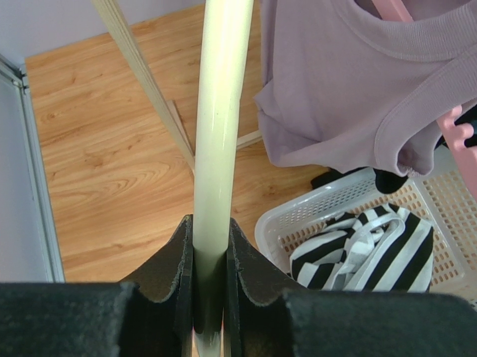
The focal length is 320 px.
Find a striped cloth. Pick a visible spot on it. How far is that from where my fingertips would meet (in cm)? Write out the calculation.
Where the fingertips would meet: pixel (210, 222), depth ~ 14.9 cm
Striped cloth: pixel (367, 254), depth ~ 51.3 cm
Forward = object depth - fingertip depth = 51.3 - 14.9 = 36.4 cm
Right of the fingertips ~ 25.0 cm
Down from the fingertips ~ 9.8 cm
Total distance = sqrt(forward**2 + right**2 + down**2) = sqrt(36.4**2 + 25.0**2 + 9.8**2) = 45.2 cm
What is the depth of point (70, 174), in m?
0.63
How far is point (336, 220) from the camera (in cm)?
56.3
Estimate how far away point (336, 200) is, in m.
0.54
